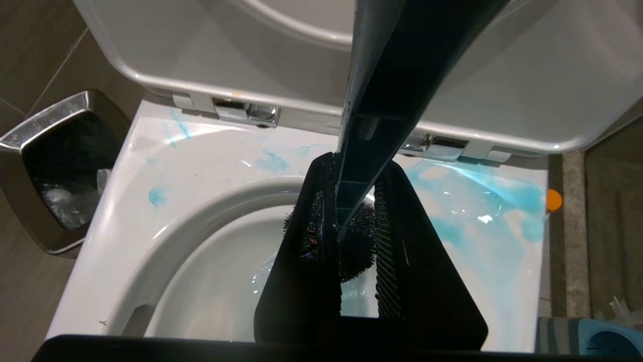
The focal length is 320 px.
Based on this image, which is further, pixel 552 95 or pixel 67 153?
pixel 67 153

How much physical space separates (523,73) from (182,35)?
248 mm

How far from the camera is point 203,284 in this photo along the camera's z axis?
36.4cm

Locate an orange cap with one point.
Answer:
[553,200]

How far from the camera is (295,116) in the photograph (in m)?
0.309

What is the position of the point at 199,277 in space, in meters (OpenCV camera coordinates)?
(-0.137, 0.108, 0.358)

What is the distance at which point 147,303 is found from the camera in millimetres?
309

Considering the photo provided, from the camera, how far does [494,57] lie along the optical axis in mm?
215

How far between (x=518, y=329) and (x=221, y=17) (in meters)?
0.327

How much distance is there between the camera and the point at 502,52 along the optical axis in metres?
0.211

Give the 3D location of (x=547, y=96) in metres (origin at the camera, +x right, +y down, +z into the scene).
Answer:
(0.161, -0.060, 0.233)

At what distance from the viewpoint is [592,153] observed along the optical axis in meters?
0.735

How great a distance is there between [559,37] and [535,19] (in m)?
0.022

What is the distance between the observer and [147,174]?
12.23 inches

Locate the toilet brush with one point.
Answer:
[387, 96]

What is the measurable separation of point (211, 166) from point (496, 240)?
0.887ft

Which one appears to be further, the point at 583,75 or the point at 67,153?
the point at 67,153

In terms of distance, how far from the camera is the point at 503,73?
224 millimetres

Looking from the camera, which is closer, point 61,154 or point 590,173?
point 61,154
